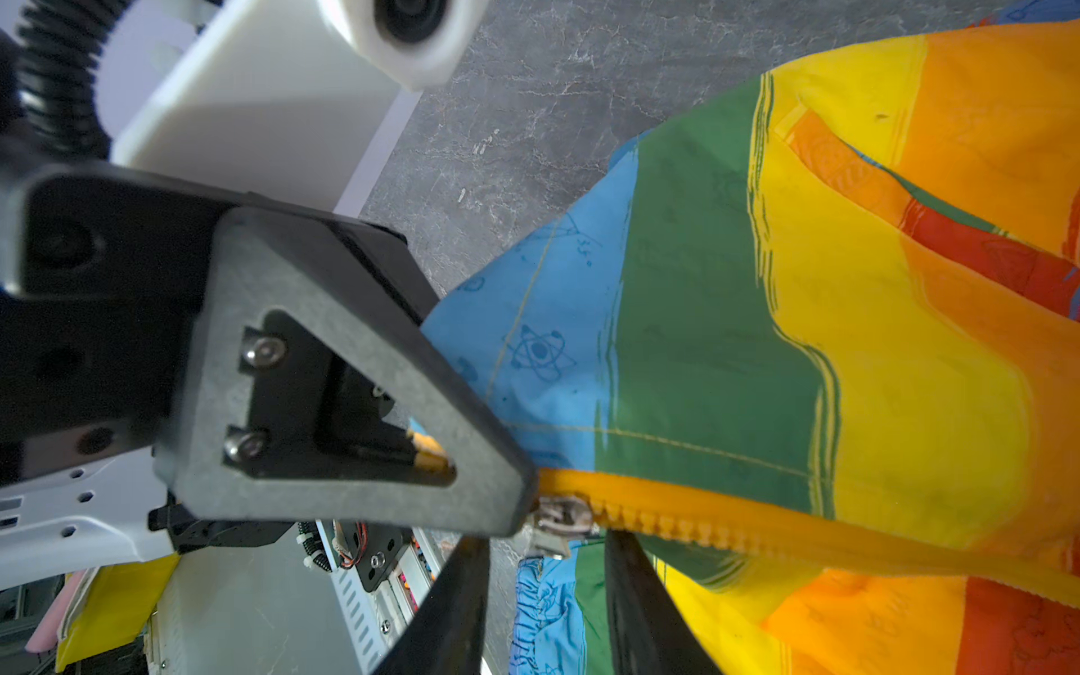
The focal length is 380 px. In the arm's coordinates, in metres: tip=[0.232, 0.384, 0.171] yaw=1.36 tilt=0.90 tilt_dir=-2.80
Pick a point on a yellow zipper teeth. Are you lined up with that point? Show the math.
Yellow zipper teeth: at (635, 504)
Spot straight below the gripper: (689, 479)
Offset right in the image ≈ 0.028 m (measured in the arm's xy plane; from this camera angle, the point appears left of the landing spot)
Offset up in the image ≈ 0.011 m (measured in the arm's xy plane; from this camera angle, the point appears below the landing spot)
Image right, in the arm's axes = (cos(yaw), sin(yaw)) = (cos(1.36), sin(1.36)) = (0.209, 0.978)
Image up, in the arm's axes = (-sin(yaw), cos(yaw)) = (-0.978, 0.209)
Move = offset right · image right + offset up · image up = 0.028 · (0.209, 0.978) + 0.011 · (-0.978, 0.209) = (-0.005, 0.030) m
New position = tip + move = (0.232, 0.384) + (-0.005, 0.030) = (0.227, 0.414) m
Distance to move = √((-0.005)² + 0.030²) = 0.030 m
Lined up (within 0.02 m)? 0.030 ≥ 0.02, so no
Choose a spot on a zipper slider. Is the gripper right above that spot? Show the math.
Zipper slider: at (560, 518)
Spot straight below the gripper: (689, 479)
Offset right in the image ≈ 0.013 m (measured in the arm's xy plane; from this camera angle, the point appears left of the landing spot)
Offset up in the image ≈ 0.009 m (measured in the arm's xy plane; from this camera angle, the point appears below the landing spot)
Image right, in the arm's axes = (cos(yaw), sin(yaw)) = (cos(1.36), sin(1.36)) = (0.209, 0.978)
Image up, in the arm's axes = (-sin(yaw), cos(yaw)) = (-0.978, 0.209)
Move = offset right · image right + offset up · image up = 0.013 · (0.209, 0.978) + 0.009 · (-0.978, 0.209) = (-0.006, 0.015) m
New position = tip + move = (0.232, 0.384) + (-0.006, 0.015) = (0.226, 0.399) m
Distance to move = √((-0.006)² + 0.015²) = 0.016 m
Lined up (within 0.02 m)? 0.016 < 0.02, so yes
